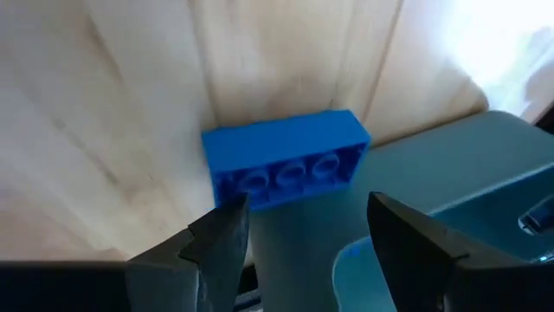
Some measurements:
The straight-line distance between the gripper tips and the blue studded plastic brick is 0.020 meters.
